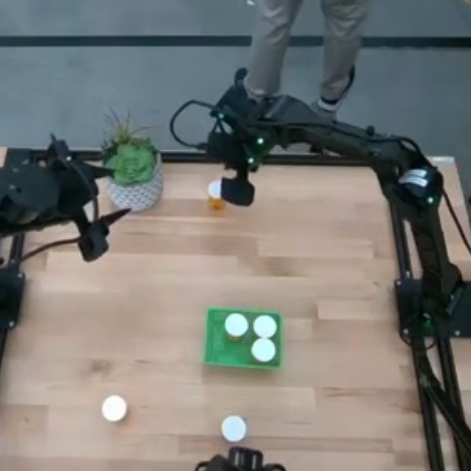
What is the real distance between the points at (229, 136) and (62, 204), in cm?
40.0
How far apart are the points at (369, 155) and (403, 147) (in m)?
0.05
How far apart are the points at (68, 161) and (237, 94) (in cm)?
35.1
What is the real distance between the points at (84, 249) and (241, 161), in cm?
38.0
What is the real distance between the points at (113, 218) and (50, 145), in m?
0.14
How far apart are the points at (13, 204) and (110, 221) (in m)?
0.17
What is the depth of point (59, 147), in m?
0.72
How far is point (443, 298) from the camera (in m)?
0.91
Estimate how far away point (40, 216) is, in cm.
67.4
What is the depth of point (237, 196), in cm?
94.1
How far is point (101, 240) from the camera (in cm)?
70.1
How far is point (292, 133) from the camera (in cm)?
81.3
